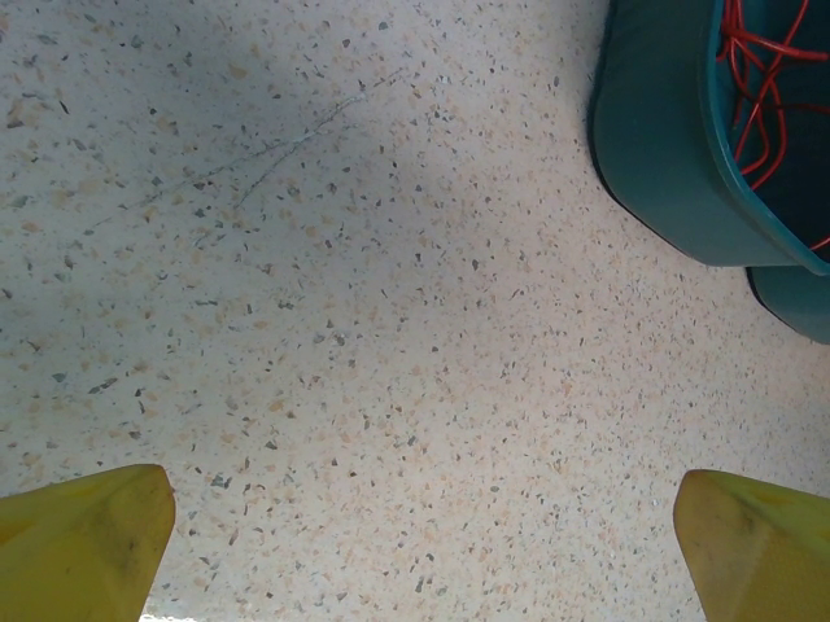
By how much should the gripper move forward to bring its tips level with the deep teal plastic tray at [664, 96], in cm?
15.8 centimetres
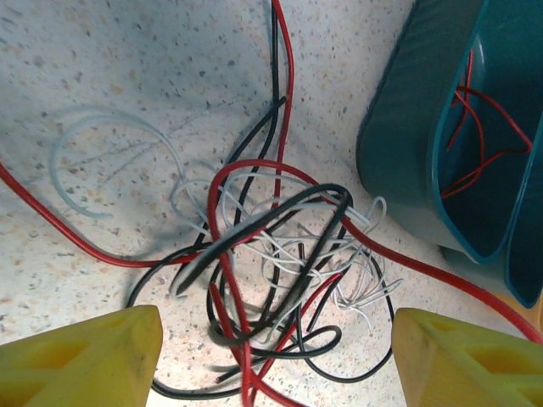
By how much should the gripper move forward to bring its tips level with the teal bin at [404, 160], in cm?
12.8 centimetres
